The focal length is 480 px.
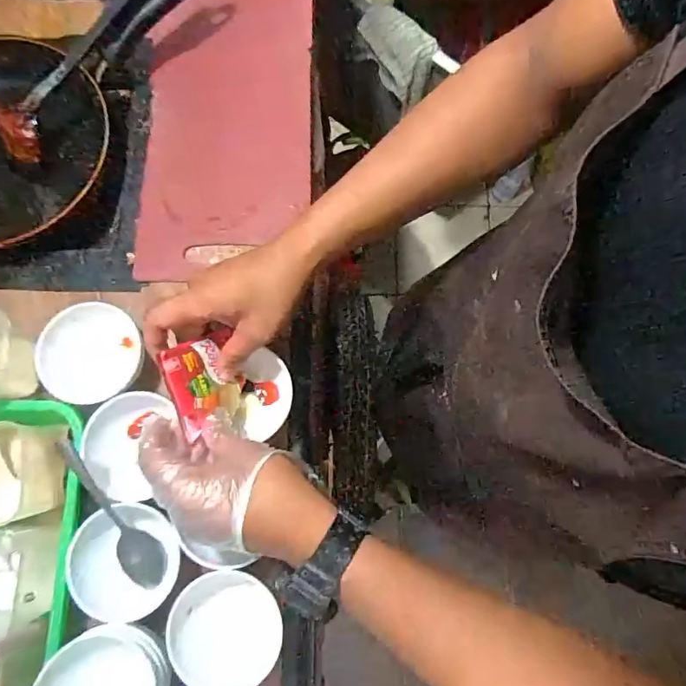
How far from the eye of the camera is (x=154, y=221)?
0.50 metres

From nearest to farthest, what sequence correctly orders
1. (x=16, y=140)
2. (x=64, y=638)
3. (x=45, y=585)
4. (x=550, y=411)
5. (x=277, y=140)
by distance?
(x=550, y=411) < (x=64, y=638) < (x=45, y=585) < (x=16, y=140) < (x=277, y=140)

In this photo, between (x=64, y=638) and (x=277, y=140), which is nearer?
(x=64, y=638)

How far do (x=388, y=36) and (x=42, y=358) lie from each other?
74.1 centimetres

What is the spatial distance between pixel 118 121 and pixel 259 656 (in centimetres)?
55.5

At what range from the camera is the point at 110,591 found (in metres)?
0.41

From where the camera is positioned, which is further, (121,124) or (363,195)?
(121,124)

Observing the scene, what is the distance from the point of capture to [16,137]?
0.49 metres

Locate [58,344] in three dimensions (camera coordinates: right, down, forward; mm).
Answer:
(-272, 2, 459)

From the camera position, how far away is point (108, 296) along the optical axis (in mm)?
502

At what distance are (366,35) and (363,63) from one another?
7.1cm

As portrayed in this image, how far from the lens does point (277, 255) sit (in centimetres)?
39.0

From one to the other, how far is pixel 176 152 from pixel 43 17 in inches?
9.92

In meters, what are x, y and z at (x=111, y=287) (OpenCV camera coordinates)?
(-0.242, -0.058, 0.503)

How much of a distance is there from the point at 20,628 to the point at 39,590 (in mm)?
30

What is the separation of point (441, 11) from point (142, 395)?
897mm

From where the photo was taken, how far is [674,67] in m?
0.18

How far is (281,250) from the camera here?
39.2 centimetres

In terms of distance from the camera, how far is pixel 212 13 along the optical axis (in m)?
0.57

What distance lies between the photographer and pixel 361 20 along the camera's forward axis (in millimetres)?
818

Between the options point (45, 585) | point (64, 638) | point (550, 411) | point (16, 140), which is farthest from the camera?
point (16, 140)

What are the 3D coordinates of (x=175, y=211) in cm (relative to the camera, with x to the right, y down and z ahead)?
(-17.6, -13.9, 50.7)
